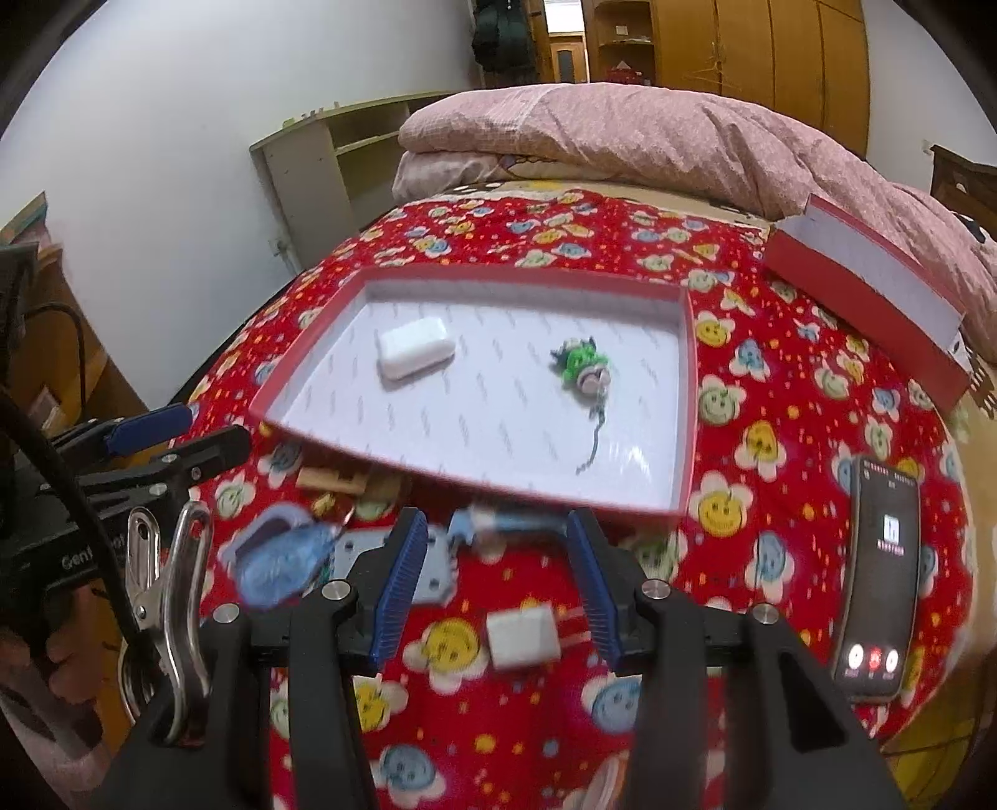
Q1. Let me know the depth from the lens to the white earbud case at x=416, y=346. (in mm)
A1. ~258 millimeters

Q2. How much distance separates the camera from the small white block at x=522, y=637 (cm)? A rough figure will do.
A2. ~14 centimeters

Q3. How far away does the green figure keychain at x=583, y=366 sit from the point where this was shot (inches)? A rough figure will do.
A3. ~9 inches

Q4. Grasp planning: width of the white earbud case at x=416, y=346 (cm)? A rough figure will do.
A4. ~5 centimeters

